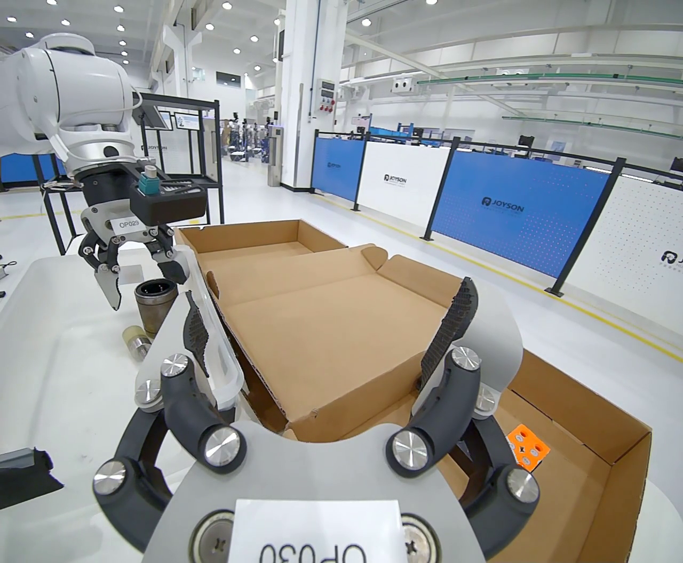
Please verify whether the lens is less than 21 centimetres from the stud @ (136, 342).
No
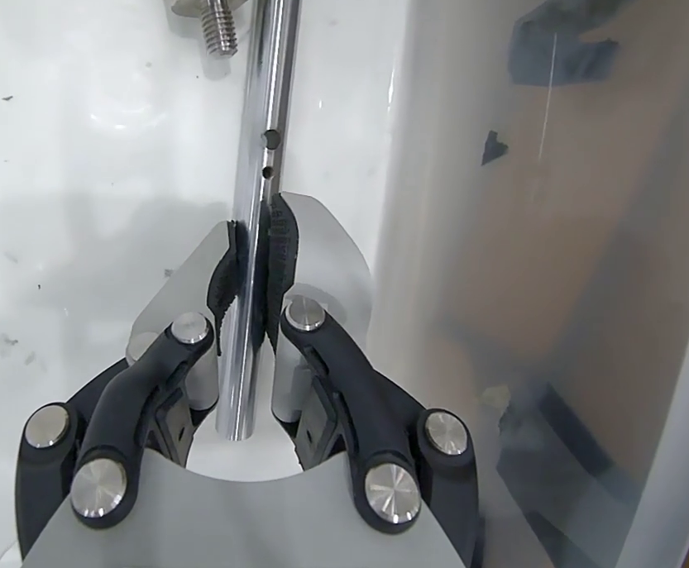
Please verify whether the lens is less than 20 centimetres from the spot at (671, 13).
Yes
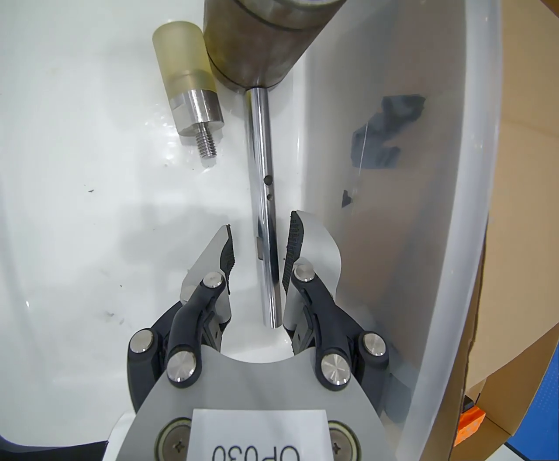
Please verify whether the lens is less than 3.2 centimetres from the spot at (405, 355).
No
